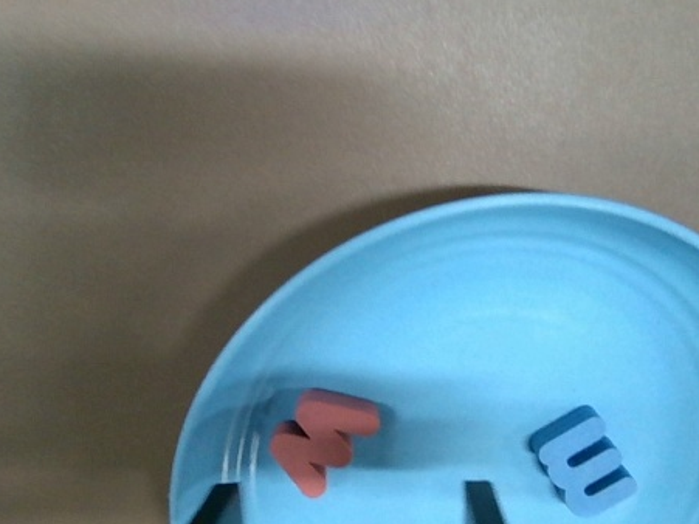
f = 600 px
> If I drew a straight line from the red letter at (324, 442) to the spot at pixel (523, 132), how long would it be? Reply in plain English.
About 10.7 cm, straight-line.
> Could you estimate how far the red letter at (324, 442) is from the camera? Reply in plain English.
I'd say 17.9 cm.
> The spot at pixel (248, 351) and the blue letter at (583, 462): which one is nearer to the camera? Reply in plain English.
The spot at pixel (248, 351), I think.
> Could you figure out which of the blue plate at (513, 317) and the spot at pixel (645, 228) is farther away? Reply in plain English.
The blue plate at (513, 317) sits farther back.
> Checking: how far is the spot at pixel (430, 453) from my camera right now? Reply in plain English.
That's 18.9 cm.
